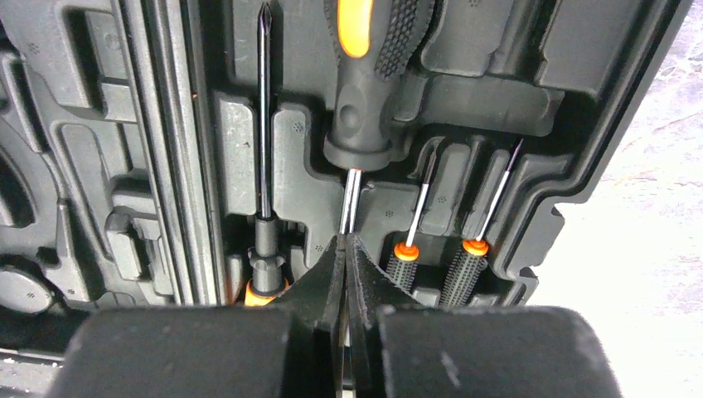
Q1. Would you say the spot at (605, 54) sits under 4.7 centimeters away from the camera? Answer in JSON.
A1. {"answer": false}

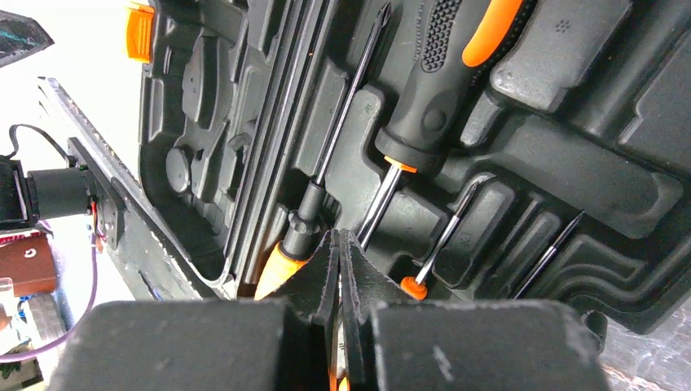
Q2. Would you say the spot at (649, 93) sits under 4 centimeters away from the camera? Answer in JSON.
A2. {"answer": false}

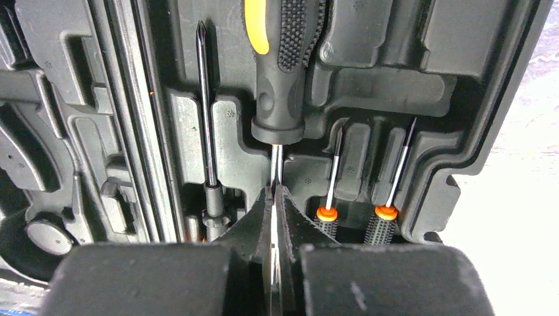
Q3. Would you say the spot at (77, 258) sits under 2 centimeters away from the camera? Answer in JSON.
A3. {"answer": false}

